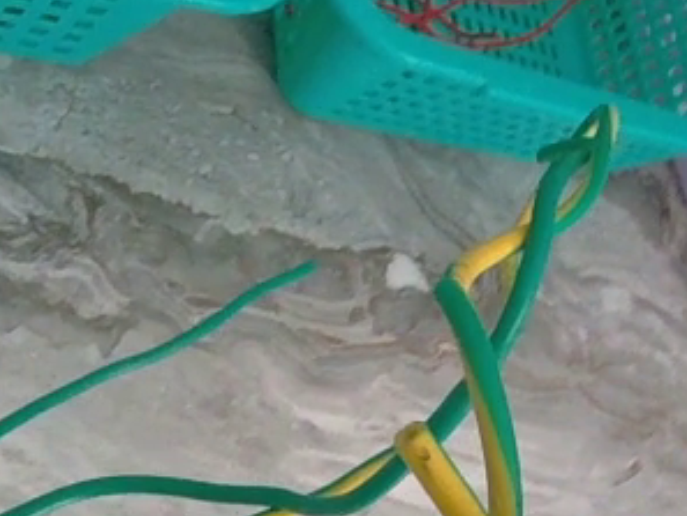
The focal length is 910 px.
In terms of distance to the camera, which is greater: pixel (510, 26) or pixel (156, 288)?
The farther one is pixel (510, 26).
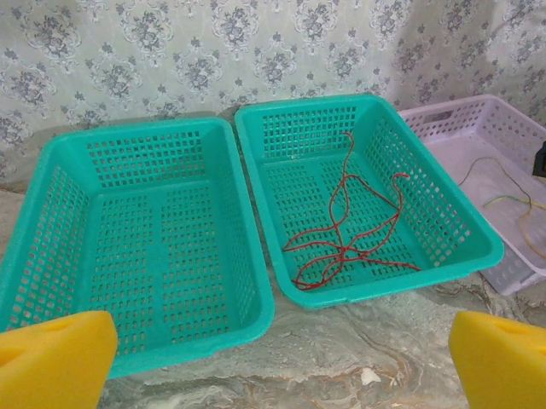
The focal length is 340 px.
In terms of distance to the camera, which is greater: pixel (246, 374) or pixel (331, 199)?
The farther one is pixel (331, 199).
